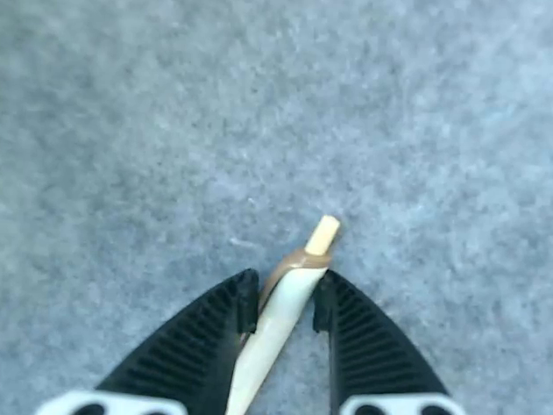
Looking through the camera, the surface at (63, 73) is about 12.0 cm away.
Along the camera's viewing axis, the pen at (287, 307) is 11.5 cm out.
The surface at (276, 125) is at a depth of 11.0 cm.
The distance from the pen at (287, 307) to the surface at (350, 362) is 3.1 cm.
The surface at (233, 265) is at a depth of 12.4 cm.
distance from the surface at (233, 265) to the surface at (114, 82) is roughly 6.5 cm
In camera coordinates, the surface at (350, 362) has a depth of 8.7 cm.
Of the pair the surface at (114, 82) and the surface at (53, 276), the one farther out is the surface at (53, 276).
